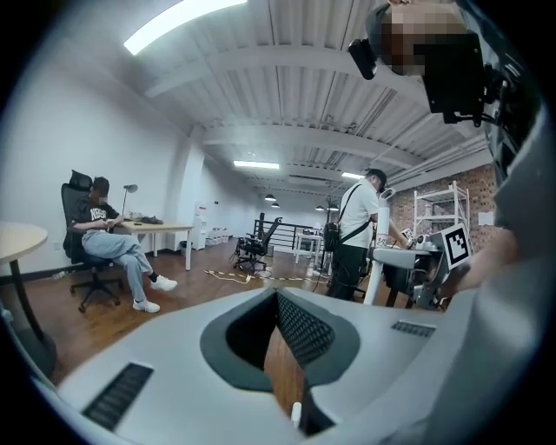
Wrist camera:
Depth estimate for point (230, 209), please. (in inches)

Around 225.4 in

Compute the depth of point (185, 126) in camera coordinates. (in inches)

Around 91.2 in

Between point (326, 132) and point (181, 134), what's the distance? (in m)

Around 3.318 m

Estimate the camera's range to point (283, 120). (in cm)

Around 242.1 cm

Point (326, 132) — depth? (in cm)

Around 248.4 cm

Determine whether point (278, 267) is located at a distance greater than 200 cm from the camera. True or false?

True

